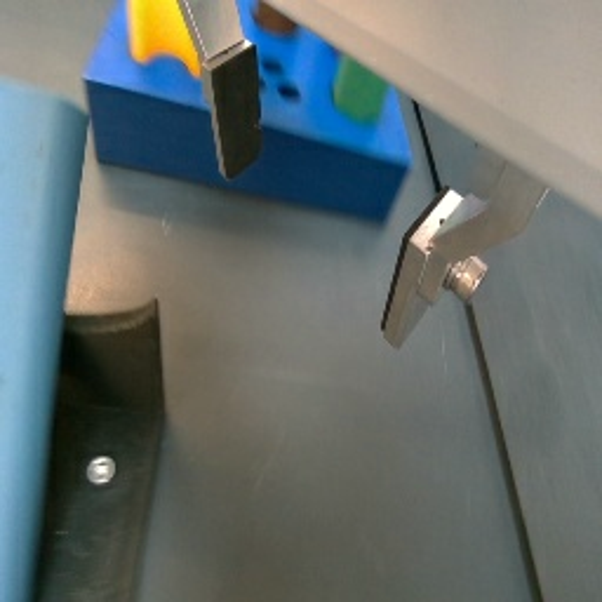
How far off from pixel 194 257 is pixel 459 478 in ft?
0.653

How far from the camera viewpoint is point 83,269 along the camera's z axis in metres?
0.224

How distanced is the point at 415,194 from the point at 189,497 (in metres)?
0.273

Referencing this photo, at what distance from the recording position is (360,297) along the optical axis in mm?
268

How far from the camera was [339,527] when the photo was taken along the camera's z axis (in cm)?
19.2

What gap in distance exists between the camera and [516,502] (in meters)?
0.219

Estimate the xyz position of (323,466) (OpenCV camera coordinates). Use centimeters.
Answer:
(1.6, 7.0, 20.5)

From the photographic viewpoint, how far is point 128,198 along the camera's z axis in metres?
0.257

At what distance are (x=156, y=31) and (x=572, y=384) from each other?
1.040 ft

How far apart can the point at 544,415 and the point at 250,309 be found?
0.622 feet

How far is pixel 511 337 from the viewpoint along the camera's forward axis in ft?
0.830

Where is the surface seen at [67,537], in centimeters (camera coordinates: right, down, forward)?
(-9.7, 7.6, 15.6)

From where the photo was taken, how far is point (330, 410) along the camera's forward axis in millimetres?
221

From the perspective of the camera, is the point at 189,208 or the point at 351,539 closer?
the point at 351,539

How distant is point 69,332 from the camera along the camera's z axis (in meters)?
0.142

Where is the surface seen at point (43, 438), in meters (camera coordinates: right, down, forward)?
(-0.090, 0.037, 0.131)

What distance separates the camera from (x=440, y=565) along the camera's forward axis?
0.642 feet

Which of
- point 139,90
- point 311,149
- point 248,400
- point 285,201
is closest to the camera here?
point 248,400

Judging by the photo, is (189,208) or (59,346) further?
(189,208)

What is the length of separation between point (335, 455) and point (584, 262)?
7.65 inches

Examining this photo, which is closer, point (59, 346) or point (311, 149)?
point (59, 346)

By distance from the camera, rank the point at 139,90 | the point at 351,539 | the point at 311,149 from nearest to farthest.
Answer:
the point at 351,539 < the point at 139,90 < the point at 311,149

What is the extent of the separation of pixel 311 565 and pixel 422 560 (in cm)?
6.1
